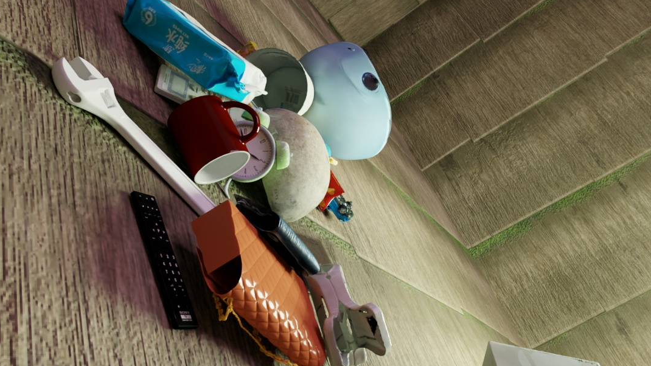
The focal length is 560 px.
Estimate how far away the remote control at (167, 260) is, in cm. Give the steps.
Edge pixels: (141, 192), (185, 329)
Real size parallel to the image plane ≈ 13.2 cm
Size in the image = √((185 - 141)² + (329 - 192)²) = 144 px
Distance = focal length × real size / size in the image = 560 × 13.2 / 144 = 51.3 cm
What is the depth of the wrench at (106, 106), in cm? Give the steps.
Edge pixels: (53, 65), (215, 205)
Real size parallel to the image plane ≈ 23.2 cm
Size in the image = √((215 - 53)² + (205 - 65)²) = 214 px
Distance = focal length × real size / size in the image = 560 × 23.2 / 214 = 60.7 cm
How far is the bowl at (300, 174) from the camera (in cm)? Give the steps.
Edge pixels: (295, 113), (288, 223)
Real size parallel to the image plane ≈ 16.6 cm
Size in the image = √((295 - 288)² + (223 - 113)²) = 110 px
Distance = focal length × real size / size in the image = 560 × 16.6 / 110 = 84.5 cm
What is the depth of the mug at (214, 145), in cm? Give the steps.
Edge pixels: (167, 125), (260, 125)
Real size parallel to the image plane ≈ 11.2 cm
Size in the image = 260 - 167 = 93 px
Distance = focal length × real size / size in the image = 560 × 11.2 / 93 = 67.4 cm
